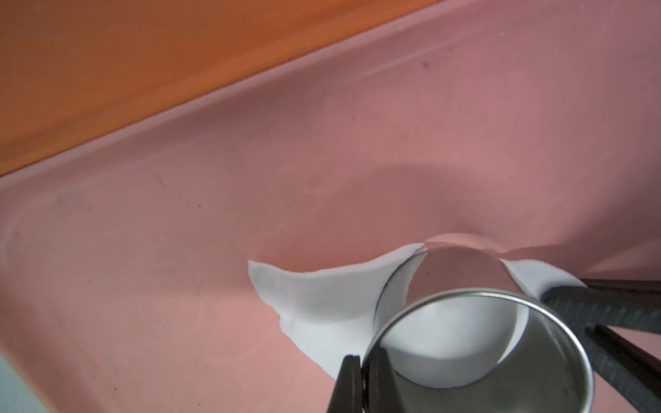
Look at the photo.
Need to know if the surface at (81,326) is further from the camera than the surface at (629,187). yes
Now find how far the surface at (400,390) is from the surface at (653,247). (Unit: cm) Best guess: 12.1 cm.
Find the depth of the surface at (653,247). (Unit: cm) About 10.1 cm.
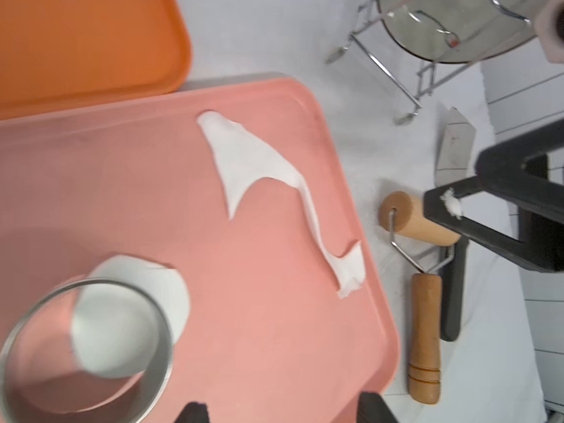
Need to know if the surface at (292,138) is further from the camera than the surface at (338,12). no
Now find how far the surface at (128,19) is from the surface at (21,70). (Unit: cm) Best guess: 7.6 cm.
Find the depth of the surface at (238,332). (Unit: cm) About 23.4 cm.
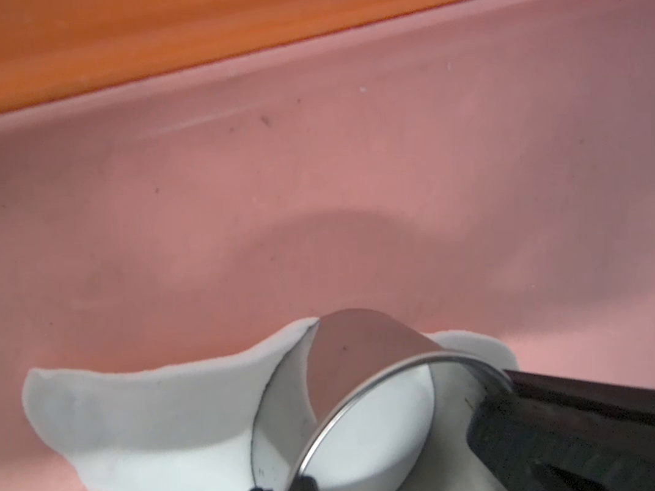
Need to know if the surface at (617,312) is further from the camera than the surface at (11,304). yes
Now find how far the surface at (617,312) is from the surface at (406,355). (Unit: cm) Best guess: 13.0 cm.
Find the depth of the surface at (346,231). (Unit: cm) About 12.2 cm.
